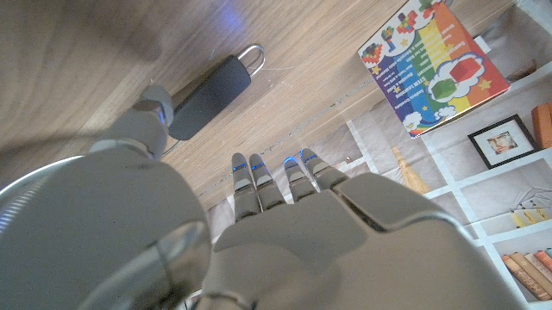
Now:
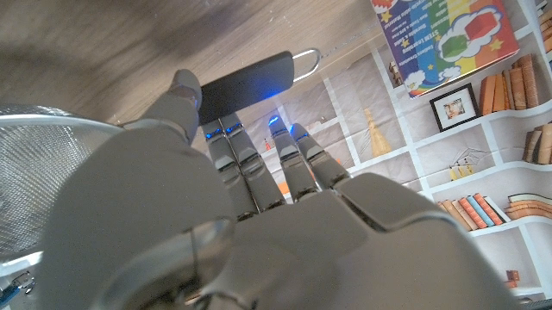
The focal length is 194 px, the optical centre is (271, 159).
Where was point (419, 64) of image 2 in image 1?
[413, 106]
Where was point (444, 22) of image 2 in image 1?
[429, 70]
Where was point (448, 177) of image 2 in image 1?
[512, 223]
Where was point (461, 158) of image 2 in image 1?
[525, 200]
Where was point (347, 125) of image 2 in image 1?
[374, 164]
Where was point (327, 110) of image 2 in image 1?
[352, 150]
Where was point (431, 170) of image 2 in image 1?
[486, 214]
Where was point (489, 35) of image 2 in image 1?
[475, 77]
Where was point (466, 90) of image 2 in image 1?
[513, 122]
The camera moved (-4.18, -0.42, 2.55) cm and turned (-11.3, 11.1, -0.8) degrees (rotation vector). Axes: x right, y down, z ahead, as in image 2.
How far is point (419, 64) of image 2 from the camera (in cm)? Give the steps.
Same point in image 1: (413, 106)
Lens distortion: small, but non-square pixels can throw off triangulation
Estimated depth ≈ 21.7 cm
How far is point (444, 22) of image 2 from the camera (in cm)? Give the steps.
Same point in image 1: (429, 70)
Lens distortion: small, but non-square pixels can throw off triangulation
Estimated depth ≈ 19.7 cm
